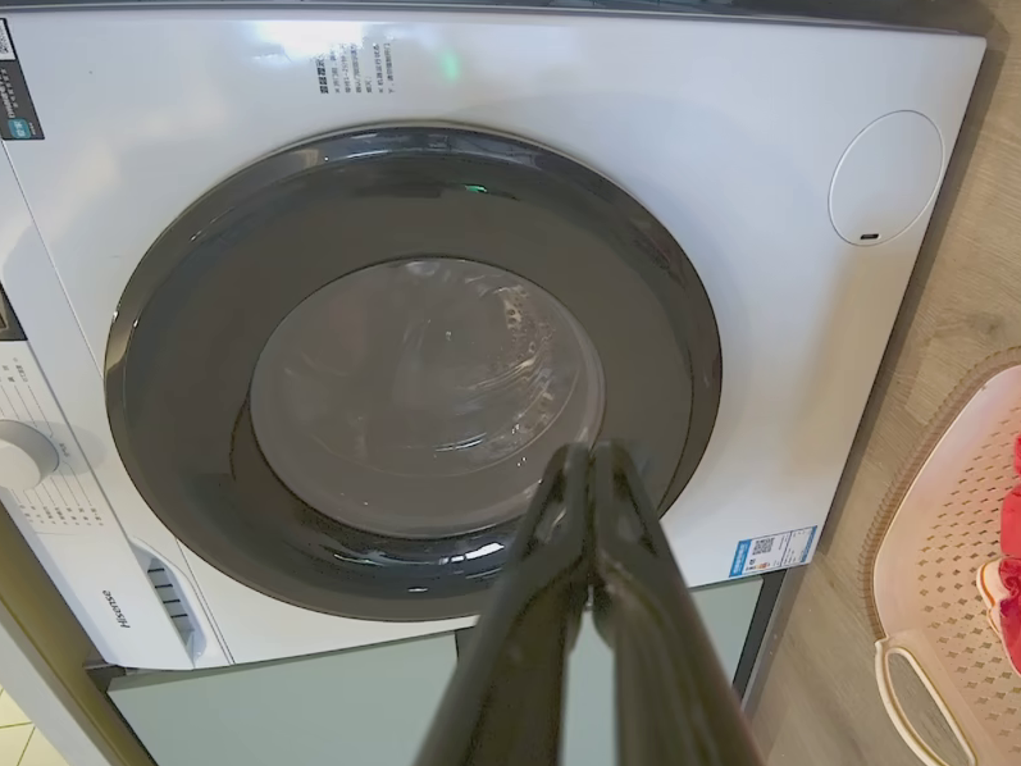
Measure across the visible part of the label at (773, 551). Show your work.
Actual size ≈ 10.7 cm
Edge pixels: (732, 560), (813, 544)
Size in the image = √((813 − 732)² + (560 − 544)²) = 83 px
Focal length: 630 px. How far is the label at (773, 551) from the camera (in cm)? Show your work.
Depth = focal length × actual size ÷ size in the image = 630 × 10.7 ÷ 83 = 81.2 cm
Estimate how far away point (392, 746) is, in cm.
80.6
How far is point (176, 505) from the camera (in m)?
0.504
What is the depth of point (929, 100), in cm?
51.6
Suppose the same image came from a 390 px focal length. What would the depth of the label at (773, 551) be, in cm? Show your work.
Depth = focal length × actual size ÷ size in the image = 390 × 10.7 ÷ 83 = 50.3 cm
